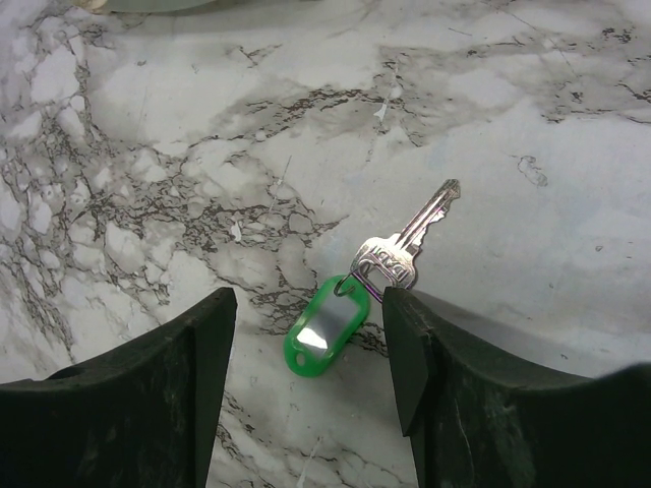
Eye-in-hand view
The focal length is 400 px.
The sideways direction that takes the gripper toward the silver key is right.
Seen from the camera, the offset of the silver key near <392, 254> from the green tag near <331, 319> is 2.4 cm to the right, 2.7 cm up and 0.8 cm back.
